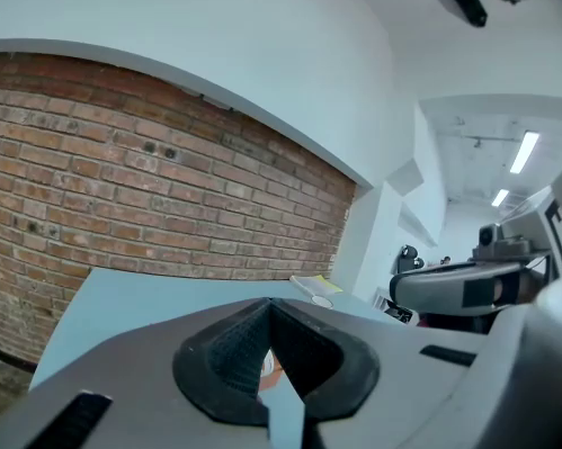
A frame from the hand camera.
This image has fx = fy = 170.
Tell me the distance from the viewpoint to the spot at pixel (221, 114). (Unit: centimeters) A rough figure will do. 52
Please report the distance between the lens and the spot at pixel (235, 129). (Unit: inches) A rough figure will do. 22
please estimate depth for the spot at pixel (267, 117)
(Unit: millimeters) 528
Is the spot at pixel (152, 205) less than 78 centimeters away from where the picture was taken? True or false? True.
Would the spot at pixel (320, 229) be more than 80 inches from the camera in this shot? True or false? False.
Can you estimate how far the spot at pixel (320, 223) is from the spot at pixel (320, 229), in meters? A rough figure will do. 0.03
